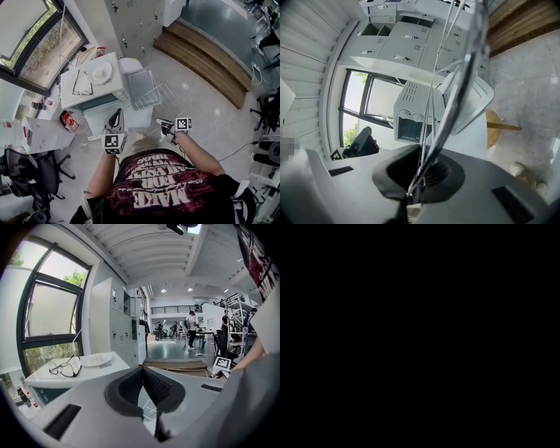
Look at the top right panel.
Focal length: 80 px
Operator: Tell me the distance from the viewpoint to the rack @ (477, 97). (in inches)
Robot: Looks like 8.6 in.
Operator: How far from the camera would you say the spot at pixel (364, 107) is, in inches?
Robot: About 53.6 in.
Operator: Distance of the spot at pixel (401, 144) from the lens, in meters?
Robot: Roughly 1.582 m.
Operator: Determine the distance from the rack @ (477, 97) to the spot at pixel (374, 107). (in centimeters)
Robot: Just about 172.0 cm.
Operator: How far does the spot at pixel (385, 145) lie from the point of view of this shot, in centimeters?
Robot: 155.3 cm, roughly.
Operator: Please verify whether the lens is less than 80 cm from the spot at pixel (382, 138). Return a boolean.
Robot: False
